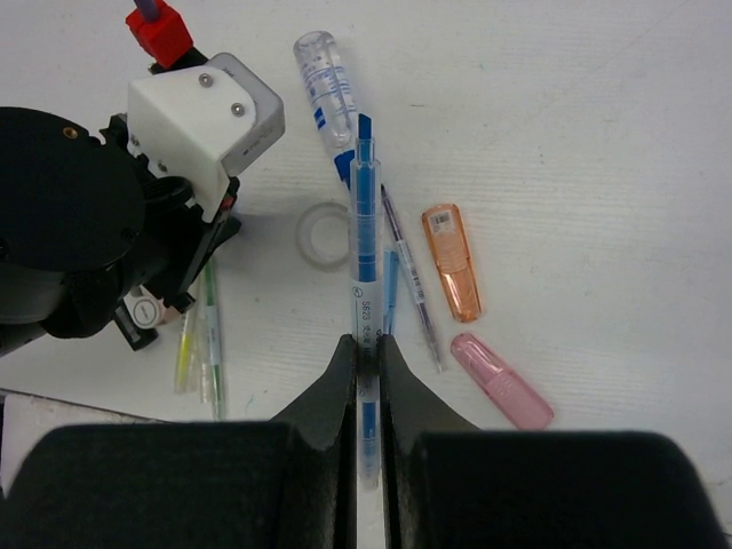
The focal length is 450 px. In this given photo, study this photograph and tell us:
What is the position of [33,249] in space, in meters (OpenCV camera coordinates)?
(-0.105, -0.010, 0.137)

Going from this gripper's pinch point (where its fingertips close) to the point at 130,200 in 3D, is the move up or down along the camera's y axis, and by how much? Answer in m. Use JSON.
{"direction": "up", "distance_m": 0.049}

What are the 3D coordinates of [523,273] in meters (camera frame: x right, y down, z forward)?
(0.105, -0.005, 0.318)

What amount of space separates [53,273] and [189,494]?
0.142 meters

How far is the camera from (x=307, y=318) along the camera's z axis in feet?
1.162

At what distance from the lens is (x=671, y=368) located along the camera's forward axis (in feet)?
0.979

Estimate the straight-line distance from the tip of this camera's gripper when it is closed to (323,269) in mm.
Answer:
206

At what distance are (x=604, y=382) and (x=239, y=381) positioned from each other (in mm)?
276

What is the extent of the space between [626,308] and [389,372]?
0.258 meters

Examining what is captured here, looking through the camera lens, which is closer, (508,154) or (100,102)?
(508,154)

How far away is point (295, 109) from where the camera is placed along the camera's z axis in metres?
0.353

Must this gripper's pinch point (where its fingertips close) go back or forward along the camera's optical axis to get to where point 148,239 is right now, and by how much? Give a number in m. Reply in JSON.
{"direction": "forward", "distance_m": 0.076}

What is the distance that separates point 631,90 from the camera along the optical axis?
0.987ft

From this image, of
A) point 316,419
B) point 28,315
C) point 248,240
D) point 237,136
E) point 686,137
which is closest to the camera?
point 316,419

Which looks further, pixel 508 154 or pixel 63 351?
pixel 63 351

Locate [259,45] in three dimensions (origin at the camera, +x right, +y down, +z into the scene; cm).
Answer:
(-9.3, -19.0, 35.9)

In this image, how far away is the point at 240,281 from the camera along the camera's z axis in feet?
1.202

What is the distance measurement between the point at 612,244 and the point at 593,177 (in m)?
0.047

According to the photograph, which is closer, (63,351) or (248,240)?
(248,240)

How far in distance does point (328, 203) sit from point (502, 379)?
18.2 centimetres

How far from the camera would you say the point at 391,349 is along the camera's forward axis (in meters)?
0.128

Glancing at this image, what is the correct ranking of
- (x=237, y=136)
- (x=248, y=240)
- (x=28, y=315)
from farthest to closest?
(x=248, y=240)
(x=237, y=136)
(x=28, y=315)

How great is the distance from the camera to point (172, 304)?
28.0 cm

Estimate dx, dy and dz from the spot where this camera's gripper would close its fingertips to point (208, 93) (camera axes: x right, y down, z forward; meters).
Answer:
(-0.071, -0.100, 0.046)

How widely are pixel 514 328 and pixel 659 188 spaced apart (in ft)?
0.441

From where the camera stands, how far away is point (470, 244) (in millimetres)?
326

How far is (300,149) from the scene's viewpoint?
0.353 metres
